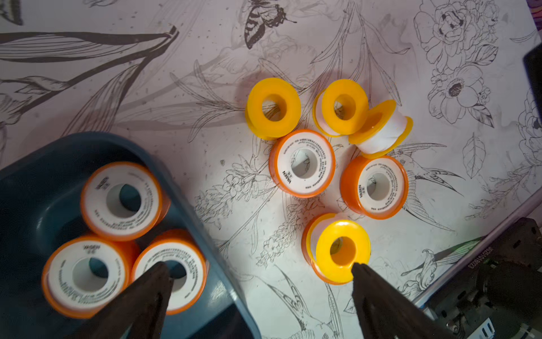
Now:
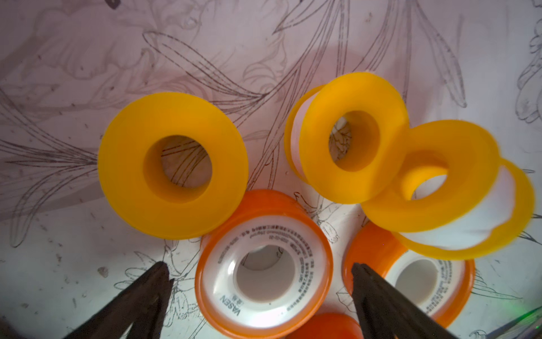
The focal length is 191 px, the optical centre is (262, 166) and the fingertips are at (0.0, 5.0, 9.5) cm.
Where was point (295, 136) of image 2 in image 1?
[318, 106]
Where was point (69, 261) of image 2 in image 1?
[209, 154]
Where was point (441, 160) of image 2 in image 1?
[380, 115]
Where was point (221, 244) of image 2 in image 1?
[286, 144]
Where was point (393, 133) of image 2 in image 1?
[361, 106]
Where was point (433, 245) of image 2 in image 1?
[377, 152]
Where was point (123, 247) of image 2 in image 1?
[233, 151]
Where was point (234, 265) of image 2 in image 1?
[290, 156]
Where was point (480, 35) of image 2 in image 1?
[405, 73]
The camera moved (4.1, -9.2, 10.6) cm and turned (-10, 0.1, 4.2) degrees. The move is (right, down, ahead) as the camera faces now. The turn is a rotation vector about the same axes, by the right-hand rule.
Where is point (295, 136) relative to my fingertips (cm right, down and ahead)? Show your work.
Same point in image 1: (318, 106)
Lens distortion: small, but non-square pixels can throw off triangulation
Estimated depth ~ 9.5 cm
Right of the camera = (x - centre x) * depth / focal length = (295 - 262) * 9.5 / 191 = 1.6 cm
Down from the camera = (y - centre y) * depth / focal length = (136 - 166) * 9.5 / 191 = -1.5 cm
Offset = (right, down, depth) - fingertips = (1.6, -1.5, 9.5) - (0.0, 5.0, 9.5) = (1.6, -6.5, 0.0) cm
Between the fingers? no
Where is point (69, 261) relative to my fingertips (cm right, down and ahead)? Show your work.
Same point in image 1: (209, 154)
Lens distortion: small
Corrected for the turn = (209, 154) rotated by (10, -0.1, -4.2) degrees = (205, 124)
Disparity in y = 124 - 261 = -137 px
Pixels from centre = 124 - 166 = -42 px
Depth = (focal length * move down - pixels from centre * move ahead) / disparity = (191 * (-9.2) - (-42) * 10.6) / (-137) = (-1757.2 - (-445.2)) / (-137) = -1312 / (-137) = 9.6 cm
Right of the camera ~ -9.8 cm
Down from the camera ~ 4.5 cm
Offset = (right, down, depth) - fingertips = (-9.8, 4.5, 9.6) - (0.0, 5.0, 9.5) = (-9.8, -0.5, 0.1) cm
Between the fingers? no
